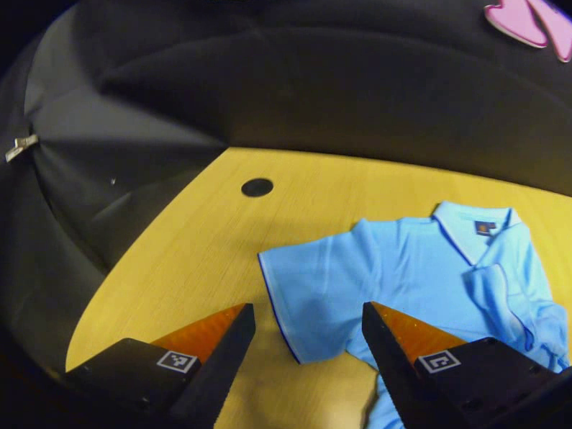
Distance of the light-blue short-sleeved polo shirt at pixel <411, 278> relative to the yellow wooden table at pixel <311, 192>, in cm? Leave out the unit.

20.6

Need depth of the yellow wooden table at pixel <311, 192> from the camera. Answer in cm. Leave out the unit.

35.4

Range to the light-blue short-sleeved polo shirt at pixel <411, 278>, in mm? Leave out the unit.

224

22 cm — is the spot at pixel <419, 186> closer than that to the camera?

no

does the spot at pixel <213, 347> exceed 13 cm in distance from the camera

no

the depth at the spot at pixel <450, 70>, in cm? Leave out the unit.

18.4

